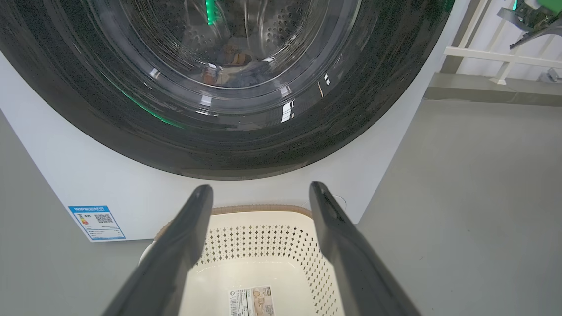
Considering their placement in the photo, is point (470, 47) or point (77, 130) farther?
point (470, 47)

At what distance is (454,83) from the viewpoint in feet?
4.287

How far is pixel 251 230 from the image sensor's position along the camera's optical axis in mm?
470

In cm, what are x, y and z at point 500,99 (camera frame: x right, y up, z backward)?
(119.6, 32.1, -132.6)

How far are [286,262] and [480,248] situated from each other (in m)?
0.476

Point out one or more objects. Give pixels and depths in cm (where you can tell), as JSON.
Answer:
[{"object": "clothes", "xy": [234, 66]}, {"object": "washing machine", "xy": [100, 183], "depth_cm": 37.3}]

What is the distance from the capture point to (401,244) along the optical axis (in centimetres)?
58.1

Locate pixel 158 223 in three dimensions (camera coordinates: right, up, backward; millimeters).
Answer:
(-239, -127, -462)

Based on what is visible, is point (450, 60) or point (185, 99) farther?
point (450, 60)

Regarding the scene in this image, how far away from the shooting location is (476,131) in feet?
3.459

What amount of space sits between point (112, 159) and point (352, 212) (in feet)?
1.563

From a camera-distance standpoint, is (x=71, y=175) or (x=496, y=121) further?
(x=496, y=121)

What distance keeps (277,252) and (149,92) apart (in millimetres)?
389

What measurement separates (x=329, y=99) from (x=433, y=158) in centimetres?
71.7

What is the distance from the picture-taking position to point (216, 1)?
0.915 ft

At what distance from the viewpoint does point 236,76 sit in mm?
336

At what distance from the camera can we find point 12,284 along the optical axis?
15.60 inches

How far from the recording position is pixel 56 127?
29.8 centimetres
